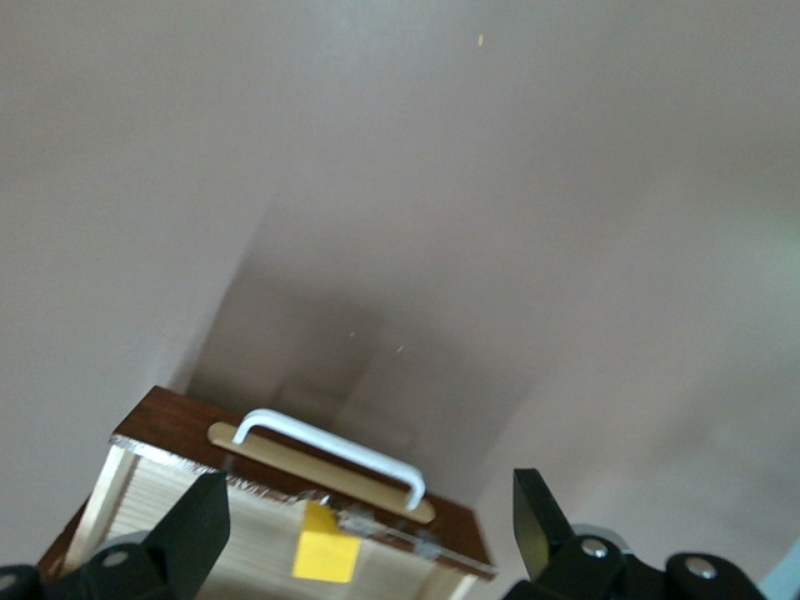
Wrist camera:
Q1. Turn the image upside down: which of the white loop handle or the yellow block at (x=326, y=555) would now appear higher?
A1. the yellow block

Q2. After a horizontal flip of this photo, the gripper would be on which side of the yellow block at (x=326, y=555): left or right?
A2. left

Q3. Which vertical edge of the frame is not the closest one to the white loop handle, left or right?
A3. right

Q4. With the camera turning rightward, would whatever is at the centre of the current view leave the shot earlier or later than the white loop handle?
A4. later

